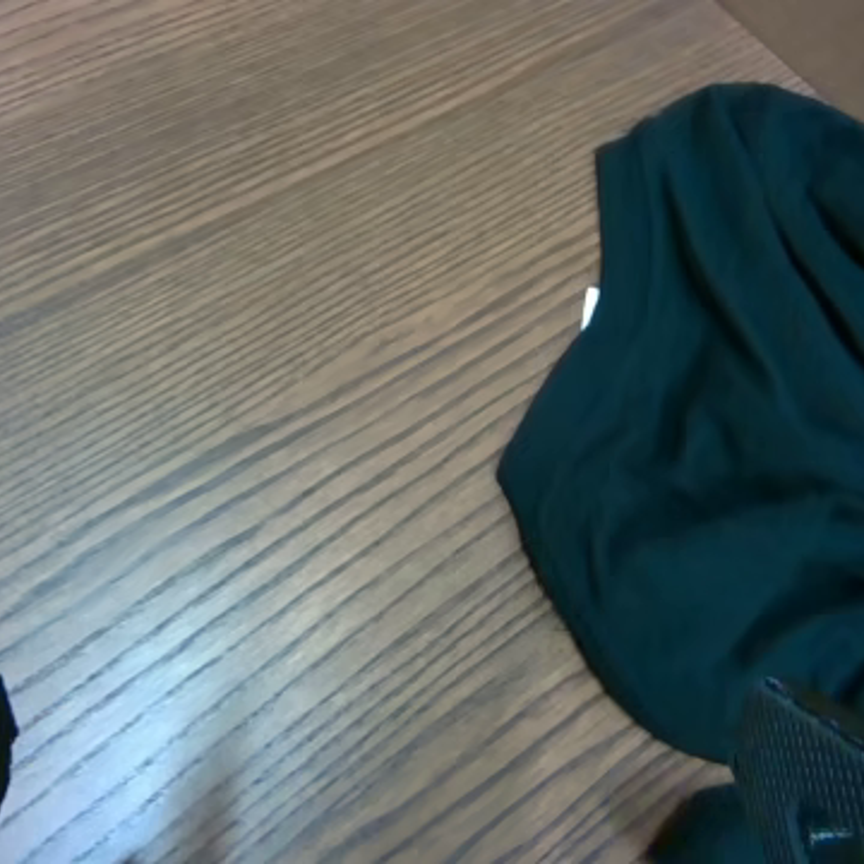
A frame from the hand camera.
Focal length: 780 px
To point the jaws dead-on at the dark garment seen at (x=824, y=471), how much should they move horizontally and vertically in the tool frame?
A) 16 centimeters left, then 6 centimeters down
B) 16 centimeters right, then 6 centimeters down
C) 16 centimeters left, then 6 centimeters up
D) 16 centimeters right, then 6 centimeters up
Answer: B
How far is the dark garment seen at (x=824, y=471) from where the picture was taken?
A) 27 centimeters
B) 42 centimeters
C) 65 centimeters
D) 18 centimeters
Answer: A
